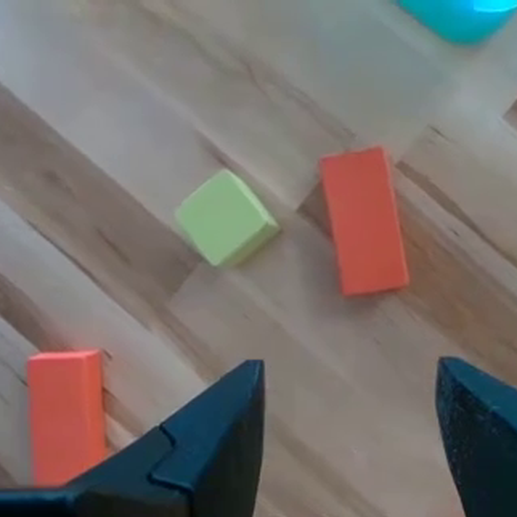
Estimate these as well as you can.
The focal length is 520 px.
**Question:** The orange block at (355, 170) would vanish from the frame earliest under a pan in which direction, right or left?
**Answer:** left

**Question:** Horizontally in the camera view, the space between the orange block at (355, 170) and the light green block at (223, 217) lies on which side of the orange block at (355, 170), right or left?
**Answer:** left

